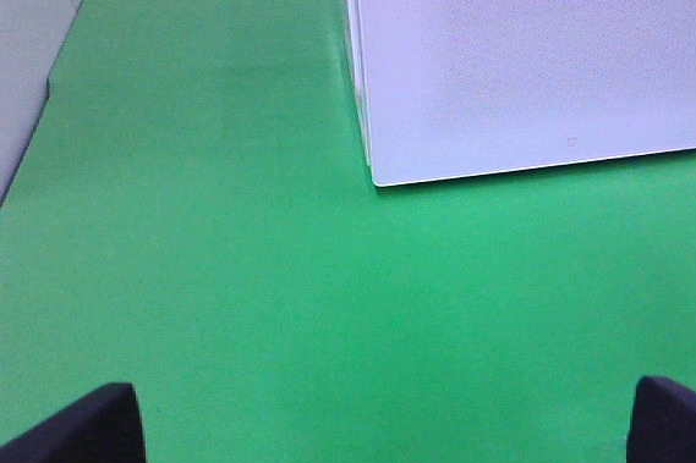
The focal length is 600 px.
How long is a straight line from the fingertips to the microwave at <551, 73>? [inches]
15.5

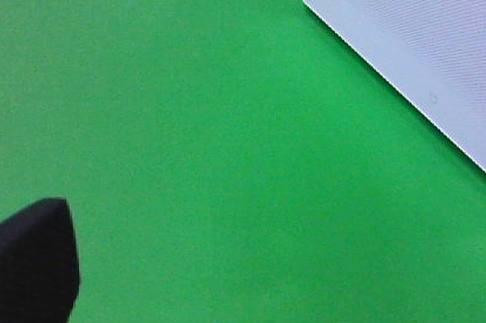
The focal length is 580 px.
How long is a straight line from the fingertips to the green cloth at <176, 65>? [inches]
15.7

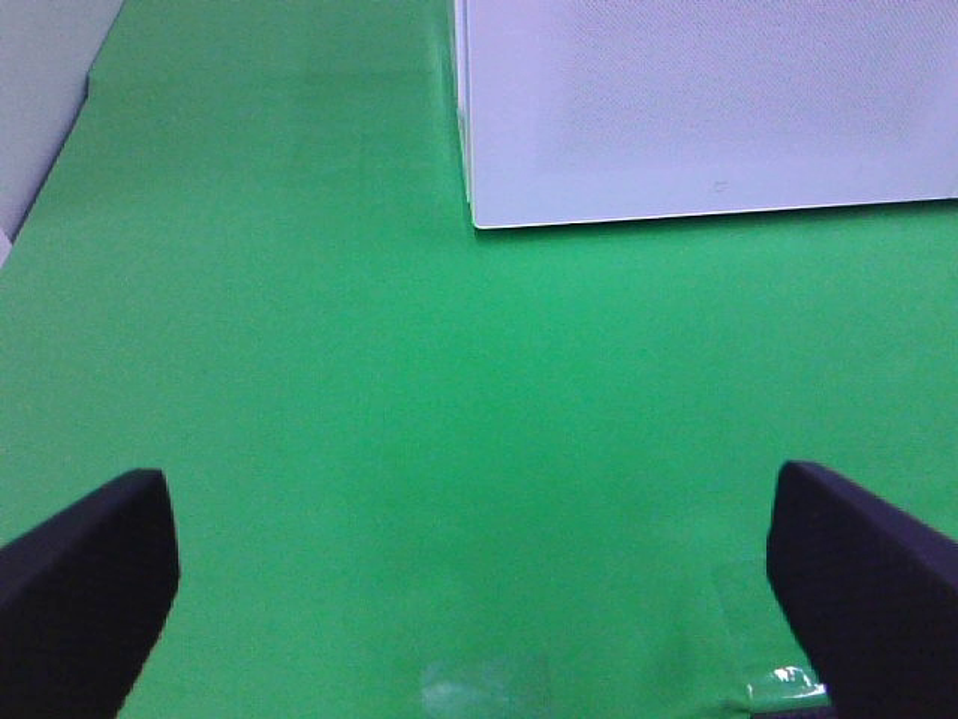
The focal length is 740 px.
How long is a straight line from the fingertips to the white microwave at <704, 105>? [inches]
16.0

